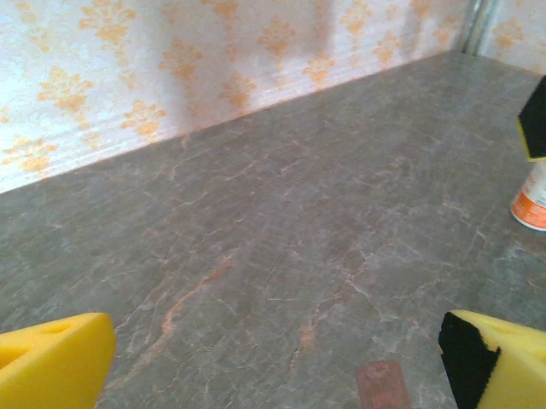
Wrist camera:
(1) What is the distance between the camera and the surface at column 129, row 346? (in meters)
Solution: The camera is 0.262 m from the surface at column 129, row 346.
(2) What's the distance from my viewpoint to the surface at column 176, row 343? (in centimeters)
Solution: 26.1 cm from the camera.
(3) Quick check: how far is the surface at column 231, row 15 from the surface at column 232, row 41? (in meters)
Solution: Roughly 0.031 m in a straight line.
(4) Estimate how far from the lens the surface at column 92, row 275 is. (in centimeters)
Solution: Depth: 31.4 cm.
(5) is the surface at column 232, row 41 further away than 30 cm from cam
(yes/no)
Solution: Yes.
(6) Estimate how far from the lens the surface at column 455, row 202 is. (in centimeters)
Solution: It's 35.0 cm away.
